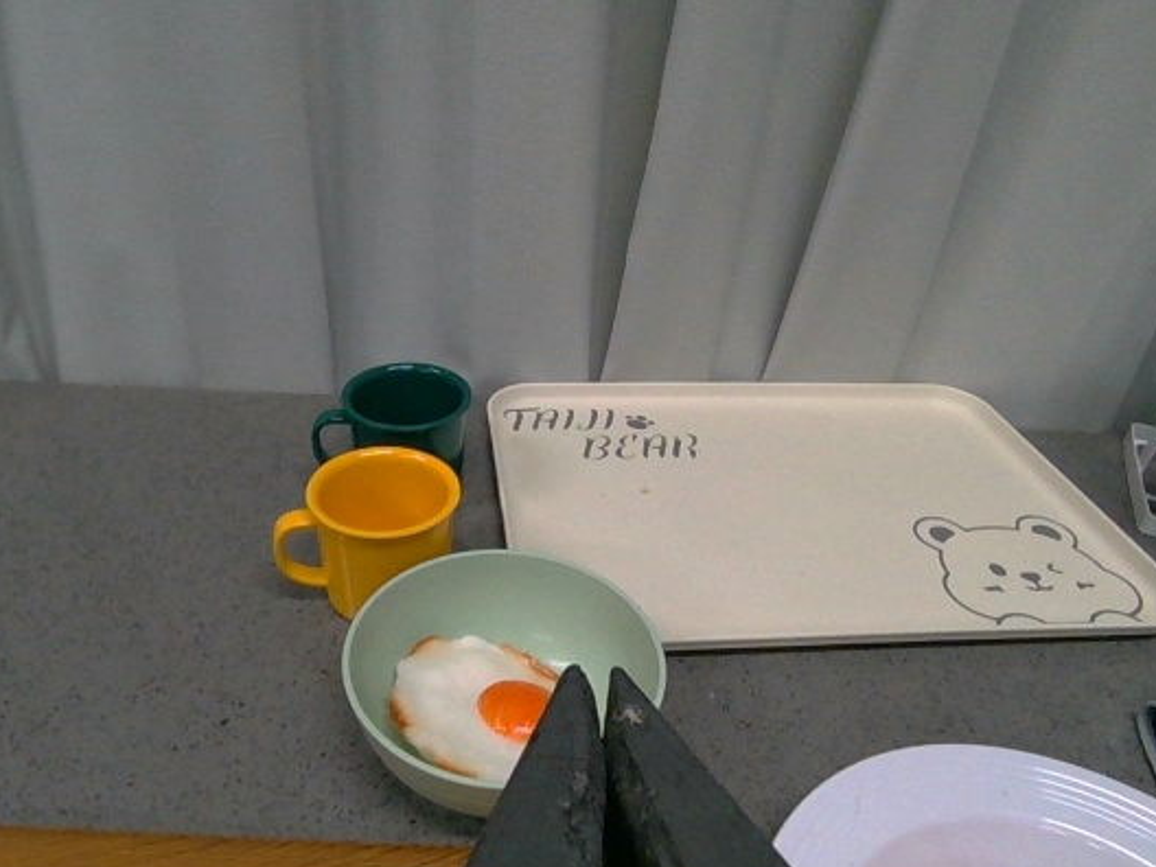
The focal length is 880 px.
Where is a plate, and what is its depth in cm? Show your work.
Pixel: (763, 513)
Endpoints: (504, 516), (1106, 516)
Size in the image = 1106 - 504 = 602 px
True size ≈ 38.4 cm
Depth = focal length · true size / size in the image = 880 · 38.4 / 602 = 56.1 cm
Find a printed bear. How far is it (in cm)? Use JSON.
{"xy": [1021, 570], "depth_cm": 51.6}
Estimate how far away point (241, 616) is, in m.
0.456
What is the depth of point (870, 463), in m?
0.598
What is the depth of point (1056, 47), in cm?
51.4
